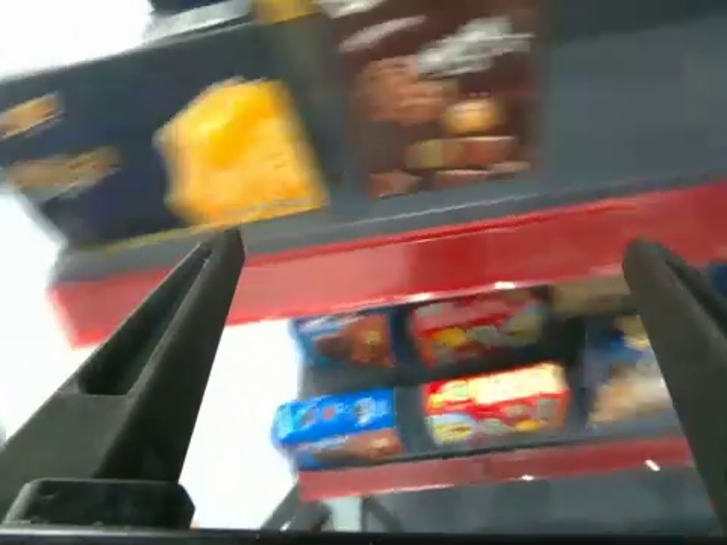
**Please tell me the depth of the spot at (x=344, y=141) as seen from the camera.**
about 23.5 cm

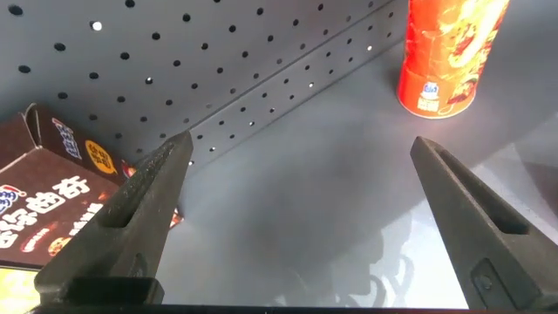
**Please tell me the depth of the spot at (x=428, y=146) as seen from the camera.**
about 11.2 cm

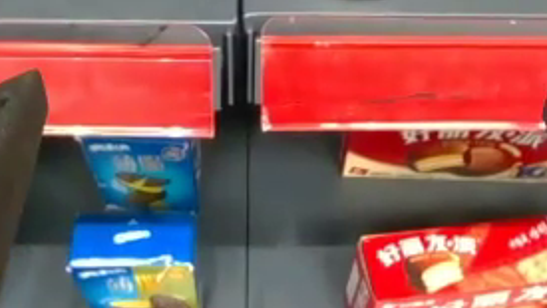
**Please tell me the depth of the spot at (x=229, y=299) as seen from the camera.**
about 58.7 cm

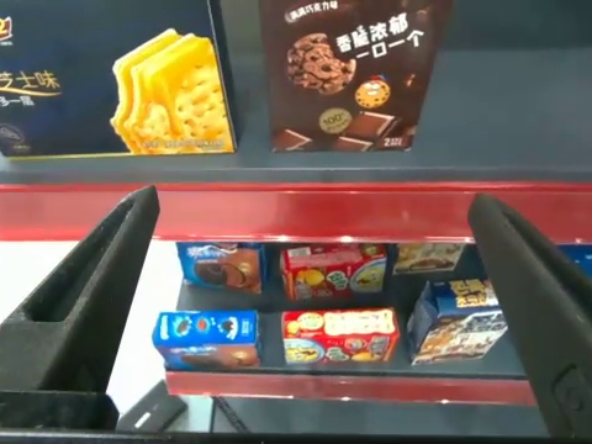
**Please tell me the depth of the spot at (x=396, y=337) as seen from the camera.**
about 49.7 cm

